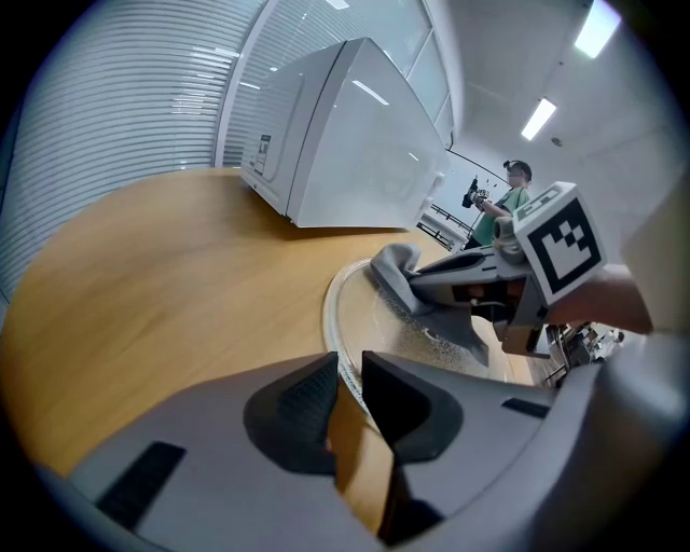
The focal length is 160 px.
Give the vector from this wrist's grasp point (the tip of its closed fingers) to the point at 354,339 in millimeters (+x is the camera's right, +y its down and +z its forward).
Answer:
(-1, 0, 22)

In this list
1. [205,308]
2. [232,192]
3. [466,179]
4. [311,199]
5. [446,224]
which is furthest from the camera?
[466,179]

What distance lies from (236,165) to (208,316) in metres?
0.73

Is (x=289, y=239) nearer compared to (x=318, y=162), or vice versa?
(x=318, y=162)

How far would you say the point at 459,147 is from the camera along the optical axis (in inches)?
100.24

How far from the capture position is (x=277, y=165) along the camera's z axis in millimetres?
197

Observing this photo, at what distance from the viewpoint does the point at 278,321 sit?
125 millimetres

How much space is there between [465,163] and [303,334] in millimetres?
2945

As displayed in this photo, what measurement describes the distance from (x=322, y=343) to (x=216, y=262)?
0.14m

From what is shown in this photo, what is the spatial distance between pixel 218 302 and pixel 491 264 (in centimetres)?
25.1

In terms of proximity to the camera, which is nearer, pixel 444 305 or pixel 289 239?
pixel 444 305

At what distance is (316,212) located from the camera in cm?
20.9

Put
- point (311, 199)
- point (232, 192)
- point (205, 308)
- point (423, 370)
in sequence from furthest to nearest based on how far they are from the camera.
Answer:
point (232, 192) > point (311, 199) > point (205, 308) > point (423, 370)

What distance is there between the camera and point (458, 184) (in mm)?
1930

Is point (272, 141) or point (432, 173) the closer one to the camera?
point (272, 141)

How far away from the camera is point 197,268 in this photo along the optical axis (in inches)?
4.96

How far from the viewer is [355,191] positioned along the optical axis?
22.9 cm

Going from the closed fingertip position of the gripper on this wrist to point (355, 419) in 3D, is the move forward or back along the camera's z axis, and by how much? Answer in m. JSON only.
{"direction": "back", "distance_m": 0.024}

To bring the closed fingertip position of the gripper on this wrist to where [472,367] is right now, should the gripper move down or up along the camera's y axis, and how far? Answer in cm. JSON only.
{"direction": "down", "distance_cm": 4.5}

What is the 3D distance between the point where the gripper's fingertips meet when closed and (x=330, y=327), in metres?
0.03

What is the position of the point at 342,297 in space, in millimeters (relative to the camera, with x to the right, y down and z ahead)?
(-4, 21, 164)

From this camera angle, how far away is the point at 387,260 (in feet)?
0.65

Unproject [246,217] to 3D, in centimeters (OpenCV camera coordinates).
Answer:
(-15.7, -9.3, 22.6)

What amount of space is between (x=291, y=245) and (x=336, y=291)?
9.8cm

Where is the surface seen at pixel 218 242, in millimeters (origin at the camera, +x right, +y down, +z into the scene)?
(-152, -41, 163)

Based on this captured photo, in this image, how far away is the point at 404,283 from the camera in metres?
0.18

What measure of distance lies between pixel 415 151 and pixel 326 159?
20.5 centimetres
